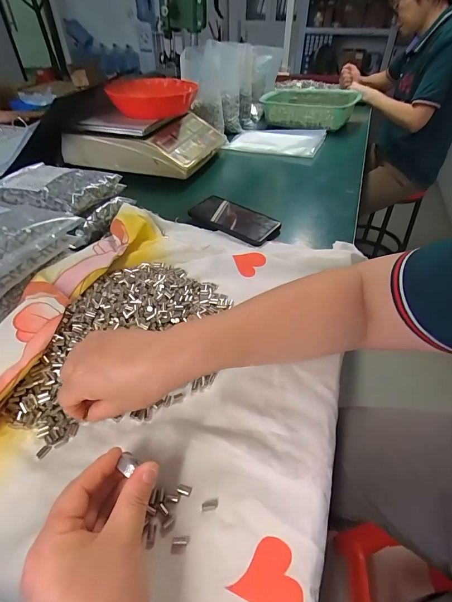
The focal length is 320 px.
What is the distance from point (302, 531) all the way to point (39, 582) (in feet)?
0.570

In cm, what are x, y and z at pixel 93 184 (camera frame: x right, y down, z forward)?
(-20.7, -18.2, 50.1)

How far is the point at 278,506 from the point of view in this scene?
254 mm

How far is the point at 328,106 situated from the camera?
95.4cm

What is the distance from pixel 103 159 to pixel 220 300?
0.510m

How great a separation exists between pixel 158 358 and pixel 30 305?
196 mm

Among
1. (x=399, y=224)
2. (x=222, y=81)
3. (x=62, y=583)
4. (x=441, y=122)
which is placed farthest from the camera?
(x=399, y=224)

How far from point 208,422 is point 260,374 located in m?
0.075

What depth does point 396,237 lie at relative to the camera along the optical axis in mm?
1692

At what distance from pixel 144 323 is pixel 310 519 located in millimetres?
253

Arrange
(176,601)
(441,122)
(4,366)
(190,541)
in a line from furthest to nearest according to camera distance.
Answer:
(441,122), (4,366), (190,541), (176,601)

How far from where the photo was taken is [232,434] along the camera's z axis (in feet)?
0.971

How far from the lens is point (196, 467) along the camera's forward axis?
0.900ft

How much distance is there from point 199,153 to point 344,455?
66.9 cm

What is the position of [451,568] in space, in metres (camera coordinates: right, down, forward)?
(0.273, 0.325, 0.389)

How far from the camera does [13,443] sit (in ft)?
0.962

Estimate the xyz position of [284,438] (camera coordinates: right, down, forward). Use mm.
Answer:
(54, 126, 294)

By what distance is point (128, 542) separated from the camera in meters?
0.195

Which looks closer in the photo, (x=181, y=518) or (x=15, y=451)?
(x=181, y=518)

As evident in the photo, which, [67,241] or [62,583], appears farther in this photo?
[67,241]

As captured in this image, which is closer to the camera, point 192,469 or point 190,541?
point 190,541

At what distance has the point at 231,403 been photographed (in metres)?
0.318

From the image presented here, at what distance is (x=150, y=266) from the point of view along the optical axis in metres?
0.490
